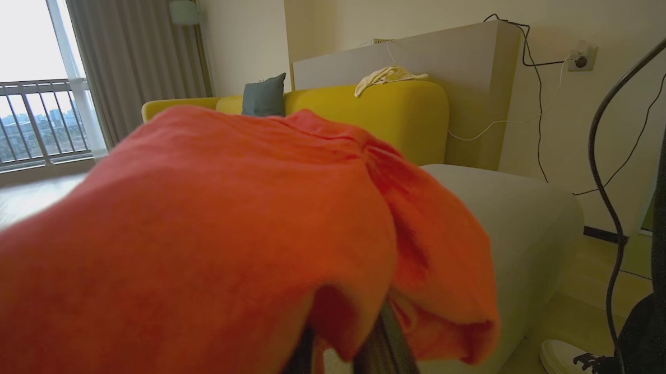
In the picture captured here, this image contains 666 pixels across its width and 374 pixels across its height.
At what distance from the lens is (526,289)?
1.504 feet

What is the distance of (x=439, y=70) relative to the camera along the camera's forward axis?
1236 millimetres

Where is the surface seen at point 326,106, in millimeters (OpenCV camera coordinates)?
(-33, -417, 1442)

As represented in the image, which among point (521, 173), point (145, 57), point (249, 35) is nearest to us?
point (521, 173)

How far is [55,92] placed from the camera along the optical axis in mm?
2652

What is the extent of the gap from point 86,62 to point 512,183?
12.138 feet

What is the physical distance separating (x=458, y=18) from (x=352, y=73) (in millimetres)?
589

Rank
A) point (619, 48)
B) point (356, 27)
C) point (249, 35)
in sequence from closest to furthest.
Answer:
point (619, 48) → point (356, 27) → point (249, 35)

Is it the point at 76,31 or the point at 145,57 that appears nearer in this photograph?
the point at 76,31

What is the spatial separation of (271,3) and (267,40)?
0.271 metres

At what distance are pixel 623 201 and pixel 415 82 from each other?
2.988 feet

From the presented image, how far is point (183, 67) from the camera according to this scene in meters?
3.248

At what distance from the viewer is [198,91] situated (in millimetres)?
3404

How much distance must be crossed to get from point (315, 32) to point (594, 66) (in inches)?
71.56

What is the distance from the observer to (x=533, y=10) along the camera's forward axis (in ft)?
3.670

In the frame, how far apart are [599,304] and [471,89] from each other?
2.841 ft

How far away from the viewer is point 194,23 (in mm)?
3127

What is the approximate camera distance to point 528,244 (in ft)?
1.701

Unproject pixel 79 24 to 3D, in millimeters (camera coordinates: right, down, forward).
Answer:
(-2445, -1571, 2574)

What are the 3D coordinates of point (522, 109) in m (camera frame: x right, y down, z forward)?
(0.829, -0.339, 1.211)

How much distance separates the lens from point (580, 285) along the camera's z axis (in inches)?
35.56

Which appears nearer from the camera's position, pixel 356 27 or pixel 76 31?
pixel 356 27

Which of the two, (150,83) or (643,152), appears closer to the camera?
(643,152)
